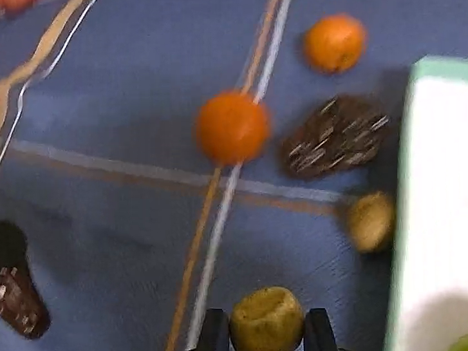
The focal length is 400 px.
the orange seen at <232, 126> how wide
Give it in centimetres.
Somewhere near 3.8 cm.

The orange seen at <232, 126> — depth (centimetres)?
Roughly 19.0 cm from the viewpoint.

